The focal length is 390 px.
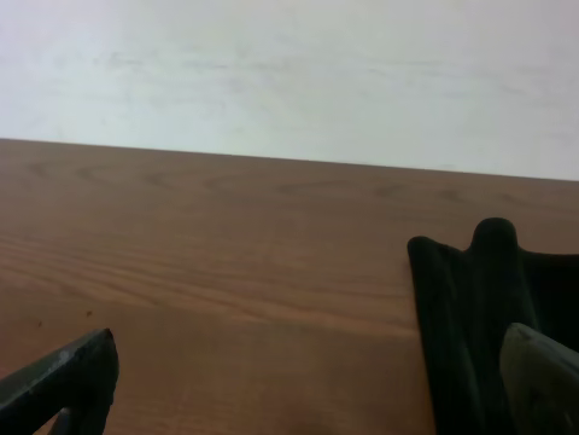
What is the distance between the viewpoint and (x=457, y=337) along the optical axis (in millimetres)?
307

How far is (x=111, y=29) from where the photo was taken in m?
0.593

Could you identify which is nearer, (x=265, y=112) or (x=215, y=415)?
(x=215, y=415)

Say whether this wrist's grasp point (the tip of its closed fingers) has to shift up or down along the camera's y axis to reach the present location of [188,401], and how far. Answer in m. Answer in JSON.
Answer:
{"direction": "down", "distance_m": 0.091}

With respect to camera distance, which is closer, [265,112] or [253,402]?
[253,402]

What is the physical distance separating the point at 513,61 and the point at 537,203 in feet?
0.622

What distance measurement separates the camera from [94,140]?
690 millimetres

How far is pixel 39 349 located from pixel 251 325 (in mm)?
165

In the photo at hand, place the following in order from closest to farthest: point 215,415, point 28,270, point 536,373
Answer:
1. point 536,373
2. point 215,415
3. point 28,270

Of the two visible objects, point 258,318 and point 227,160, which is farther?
point 227,160

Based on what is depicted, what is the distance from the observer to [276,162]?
0.618 m

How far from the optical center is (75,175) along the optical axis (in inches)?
23.06

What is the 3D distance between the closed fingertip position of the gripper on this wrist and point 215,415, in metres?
0.200

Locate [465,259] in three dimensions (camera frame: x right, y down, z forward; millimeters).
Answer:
(181, 43, 395)

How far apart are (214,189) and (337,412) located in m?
0.359

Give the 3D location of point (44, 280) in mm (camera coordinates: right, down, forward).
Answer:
(-235, 61, 383)

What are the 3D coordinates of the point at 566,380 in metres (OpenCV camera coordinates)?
(0.051, 0.030, 0.069)

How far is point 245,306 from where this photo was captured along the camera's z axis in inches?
13.71

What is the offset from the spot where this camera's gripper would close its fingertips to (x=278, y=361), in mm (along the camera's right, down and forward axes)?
(-12, 74, 201)

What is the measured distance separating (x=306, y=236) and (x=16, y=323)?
0.916 feet

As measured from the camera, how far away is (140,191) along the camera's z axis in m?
0.541

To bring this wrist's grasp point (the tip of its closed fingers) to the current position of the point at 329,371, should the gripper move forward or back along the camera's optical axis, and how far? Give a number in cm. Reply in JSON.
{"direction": "forward", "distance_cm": 19.3}

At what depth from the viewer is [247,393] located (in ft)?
0.902

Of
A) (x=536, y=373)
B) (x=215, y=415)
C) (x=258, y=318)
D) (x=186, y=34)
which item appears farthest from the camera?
(x=186, y=34)

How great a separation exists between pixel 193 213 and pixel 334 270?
0.653ft

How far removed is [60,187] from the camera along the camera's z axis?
21.85 inches

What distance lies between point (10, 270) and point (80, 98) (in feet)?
1.201
